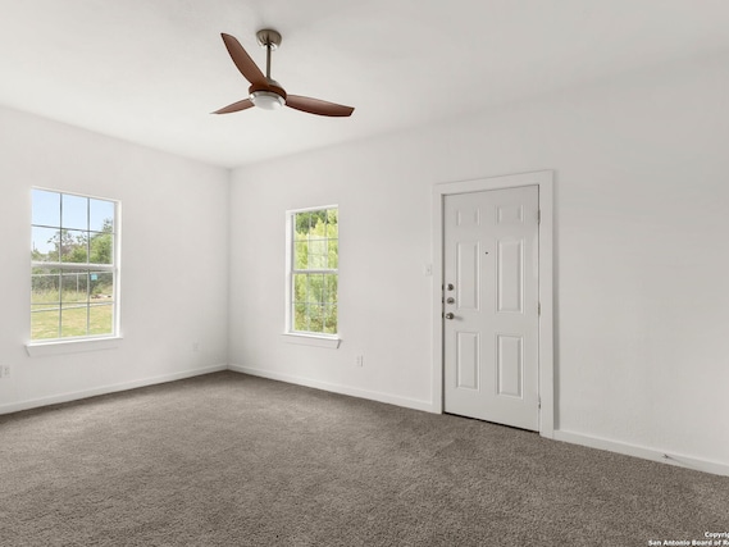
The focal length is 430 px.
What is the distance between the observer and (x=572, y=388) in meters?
3.37

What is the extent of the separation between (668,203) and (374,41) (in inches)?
90.8

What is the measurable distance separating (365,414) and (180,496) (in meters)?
1.87

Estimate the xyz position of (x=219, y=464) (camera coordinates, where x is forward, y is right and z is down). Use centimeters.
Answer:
(280, -97, 127)

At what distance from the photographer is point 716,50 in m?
2.88

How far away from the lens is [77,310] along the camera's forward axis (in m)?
4.33

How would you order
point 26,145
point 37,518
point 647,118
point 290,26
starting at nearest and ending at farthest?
point 37,518 → point 290,26 → point 647,118 → point 26,145

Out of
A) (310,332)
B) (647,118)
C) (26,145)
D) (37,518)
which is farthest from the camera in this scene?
(310,332)

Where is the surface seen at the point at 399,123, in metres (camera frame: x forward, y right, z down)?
(4.11, 0.33, -1.44)

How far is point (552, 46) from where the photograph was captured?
280 centimetres

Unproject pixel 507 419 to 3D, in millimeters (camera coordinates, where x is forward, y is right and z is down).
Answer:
(3641, 1207, 1234)

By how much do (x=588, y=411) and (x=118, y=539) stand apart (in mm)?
3159

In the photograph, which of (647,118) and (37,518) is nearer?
(37,518)

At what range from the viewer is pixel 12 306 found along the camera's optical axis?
12.4 ft

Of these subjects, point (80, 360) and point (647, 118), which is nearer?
point (647, 118)

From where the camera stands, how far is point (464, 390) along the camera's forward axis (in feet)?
12.7

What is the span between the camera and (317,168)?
4.90 metres

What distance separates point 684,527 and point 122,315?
5.02 metres

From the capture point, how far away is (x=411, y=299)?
4193 millimetres

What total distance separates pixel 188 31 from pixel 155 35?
229 mm

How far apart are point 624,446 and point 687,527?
0.96 meters

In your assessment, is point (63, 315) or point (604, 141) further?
point (63, 315)

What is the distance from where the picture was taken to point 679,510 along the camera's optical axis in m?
2.37
